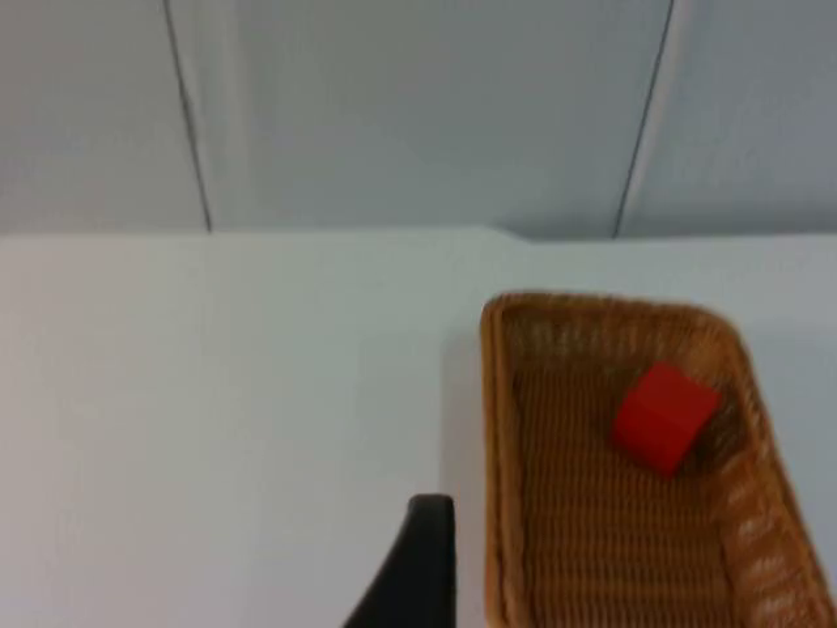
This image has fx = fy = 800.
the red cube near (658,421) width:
4.7 cm
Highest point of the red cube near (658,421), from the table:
6.8 cm
